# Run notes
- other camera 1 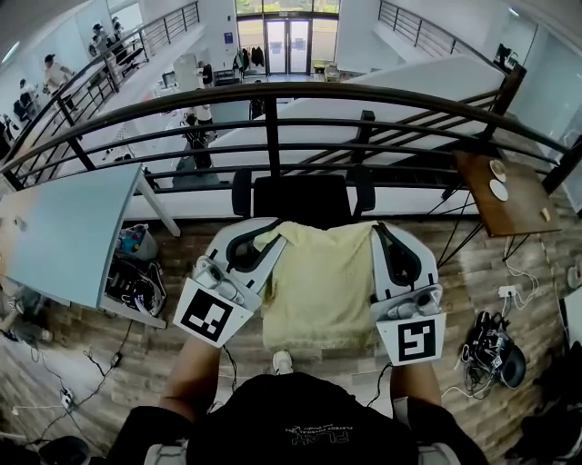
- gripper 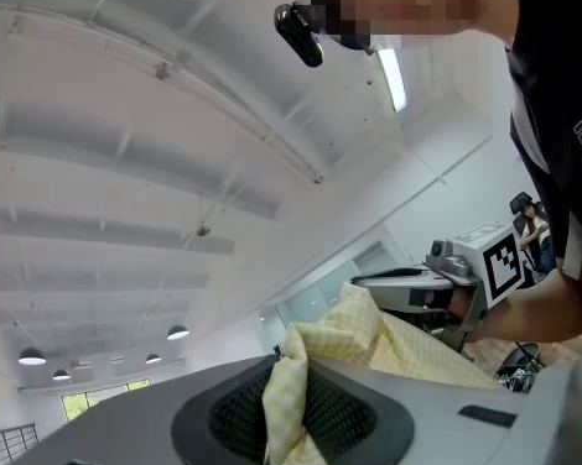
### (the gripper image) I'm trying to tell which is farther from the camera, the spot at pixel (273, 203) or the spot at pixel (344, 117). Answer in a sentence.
Of the spot at pixel (273, 203) and the spot at pixel (344, 117), the one with the larger depth is the spot at pixel (273, 203).

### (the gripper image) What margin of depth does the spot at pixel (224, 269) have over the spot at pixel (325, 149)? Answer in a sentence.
The spot at pixel (224, 269) is more remote from the camera than the spot at pixel (325, 149) by 142 cm.

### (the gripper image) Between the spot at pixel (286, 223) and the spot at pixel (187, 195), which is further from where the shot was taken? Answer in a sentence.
Of the spot at pixel (187, 195) and the spot at pixel (286, 223), the one sitting further away is the spot at pixel (286, 223).

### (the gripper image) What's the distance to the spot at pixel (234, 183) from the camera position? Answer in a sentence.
Measured from the camera, the spot at pixel (234, 183) is 299 cm away.

